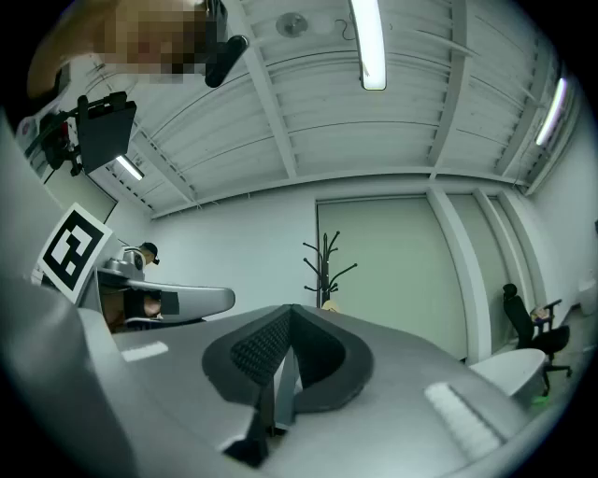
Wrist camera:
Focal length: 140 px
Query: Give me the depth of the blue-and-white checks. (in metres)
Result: not in the image
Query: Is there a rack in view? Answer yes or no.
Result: yes
